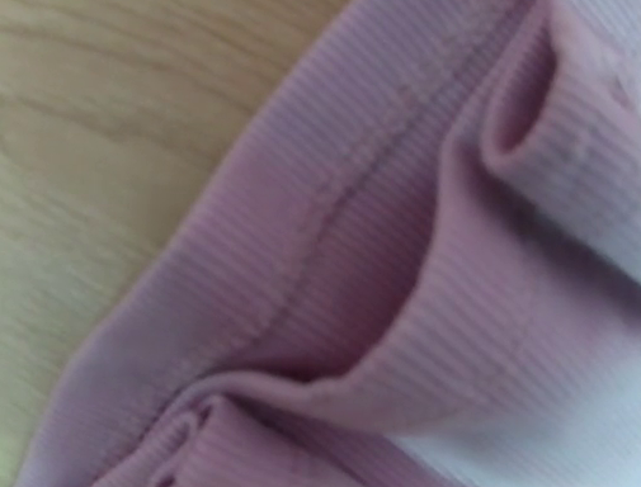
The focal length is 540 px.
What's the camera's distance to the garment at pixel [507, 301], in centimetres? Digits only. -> 6.6
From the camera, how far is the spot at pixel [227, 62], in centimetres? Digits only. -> 6.8
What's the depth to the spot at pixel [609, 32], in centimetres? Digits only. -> 6.7
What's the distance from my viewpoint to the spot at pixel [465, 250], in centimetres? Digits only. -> 6.4
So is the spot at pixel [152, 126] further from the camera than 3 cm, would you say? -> Yes
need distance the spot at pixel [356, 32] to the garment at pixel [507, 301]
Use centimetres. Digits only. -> 4.0
